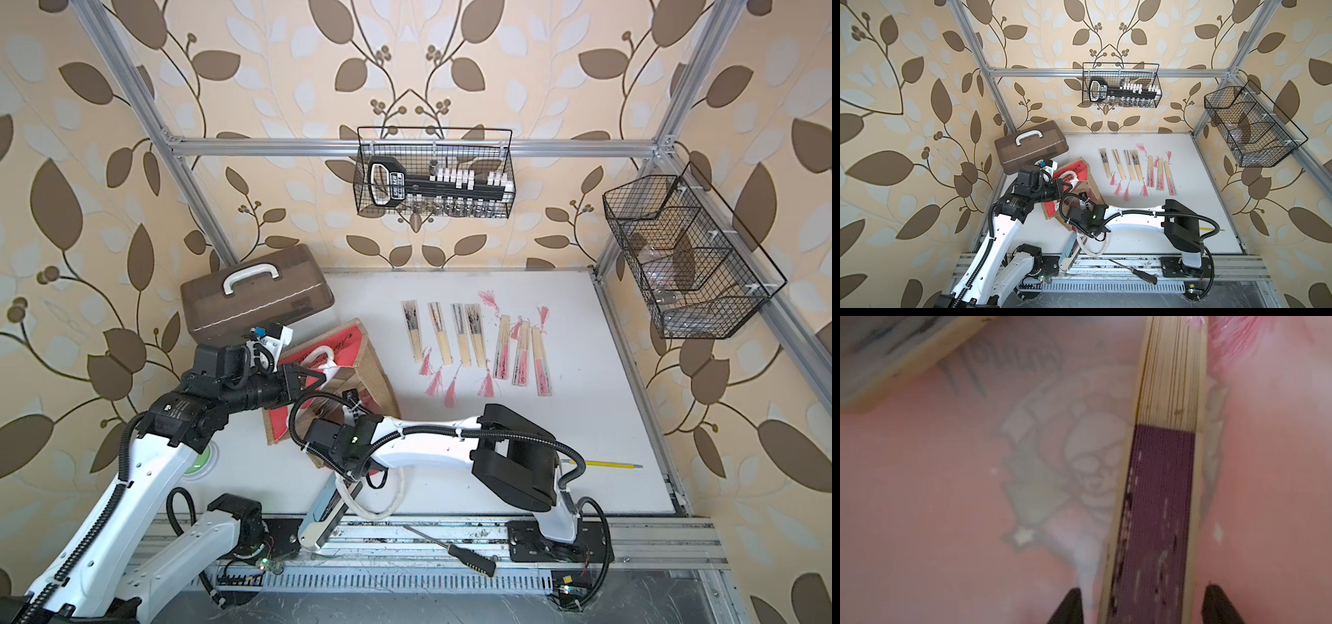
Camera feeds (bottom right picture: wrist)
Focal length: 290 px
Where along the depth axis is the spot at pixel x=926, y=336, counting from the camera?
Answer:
about 121 mm
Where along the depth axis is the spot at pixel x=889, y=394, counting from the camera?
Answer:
about 129 mm
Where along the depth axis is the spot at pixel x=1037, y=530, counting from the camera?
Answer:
about 135 mm
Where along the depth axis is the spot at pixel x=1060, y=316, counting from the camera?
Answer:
about 135 mm
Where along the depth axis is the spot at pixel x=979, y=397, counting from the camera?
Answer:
about 143 mm
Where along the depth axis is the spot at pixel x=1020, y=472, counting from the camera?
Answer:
about 139 mm
